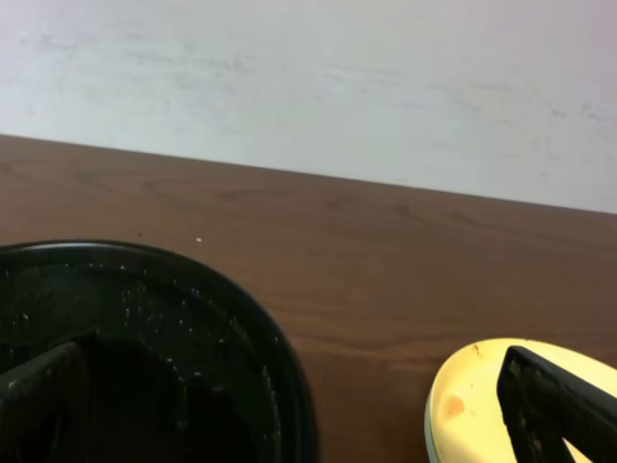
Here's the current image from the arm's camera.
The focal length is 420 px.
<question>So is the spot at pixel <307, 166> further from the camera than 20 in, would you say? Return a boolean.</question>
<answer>true</answer>
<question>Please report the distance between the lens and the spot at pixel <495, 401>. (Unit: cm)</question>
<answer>29.4 cm.</answer>
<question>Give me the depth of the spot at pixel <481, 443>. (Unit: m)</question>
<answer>Estimated at 0.268 m.</answer>
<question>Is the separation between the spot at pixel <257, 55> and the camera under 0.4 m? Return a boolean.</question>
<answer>false</answer>
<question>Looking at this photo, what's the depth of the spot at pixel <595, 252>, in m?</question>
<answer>Estimated at 0.517 m.</answer>
